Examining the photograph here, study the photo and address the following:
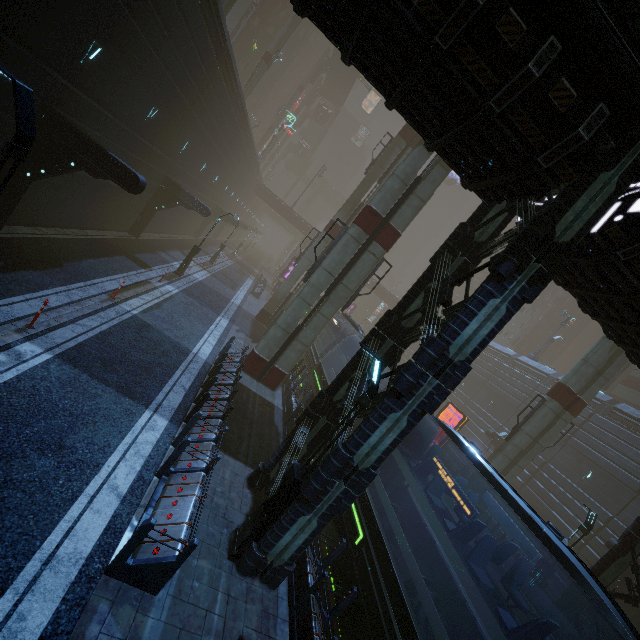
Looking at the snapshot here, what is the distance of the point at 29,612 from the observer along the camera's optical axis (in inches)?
177

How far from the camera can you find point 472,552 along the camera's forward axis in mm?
6688

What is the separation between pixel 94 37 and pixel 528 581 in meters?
28.3

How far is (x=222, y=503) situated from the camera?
330 inches

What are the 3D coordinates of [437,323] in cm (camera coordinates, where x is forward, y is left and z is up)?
(702, -258, -8)

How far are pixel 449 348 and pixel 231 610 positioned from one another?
6.75m

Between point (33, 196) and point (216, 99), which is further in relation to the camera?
point (216, 99)

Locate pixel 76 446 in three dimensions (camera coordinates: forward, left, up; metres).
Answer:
(7.00, 5.33, -2.77)

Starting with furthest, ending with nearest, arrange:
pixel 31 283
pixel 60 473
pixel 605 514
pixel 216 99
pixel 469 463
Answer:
pixel 469 463 → pixel 605 514 → pixel 216 99 → pixel 31 283 → pixel 60 473

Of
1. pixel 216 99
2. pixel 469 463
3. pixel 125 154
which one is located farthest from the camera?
pixel 469 463

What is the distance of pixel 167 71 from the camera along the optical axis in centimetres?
1526

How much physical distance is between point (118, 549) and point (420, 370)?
6546mm

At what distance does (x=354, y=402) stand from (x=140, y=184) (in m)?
10.6

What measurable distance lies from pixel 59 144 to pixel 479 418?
42306mm

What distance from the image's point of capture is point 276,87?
70.5 m

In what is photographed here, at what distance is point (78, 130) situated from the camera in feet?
35.1

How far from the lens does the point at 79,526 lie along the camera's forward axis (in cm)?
578

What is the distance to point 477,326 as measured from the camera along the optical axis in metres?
6.34

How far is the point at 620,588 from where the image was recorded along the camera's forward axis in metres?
20.7

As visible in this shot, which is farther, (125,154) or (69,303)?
(125,154)

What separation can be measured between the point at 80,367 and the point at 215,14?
18.2 metres

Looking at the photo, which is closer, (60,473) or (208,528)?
(60,473)

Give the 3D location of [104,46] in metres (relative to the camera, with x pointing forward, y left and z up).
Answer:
(11.35, 7.64, 9.70)
